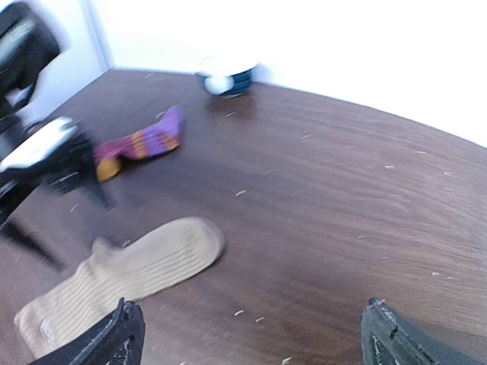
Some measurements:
Which way should I jog the tool to line it up with the ribbed tan fabric sock, left or right?
Answer:
Left.
Suppose you drive the end effector forward by 0.34 meters. Would you still come up short of the ribbed tan fabric sock?
Answer:
No.
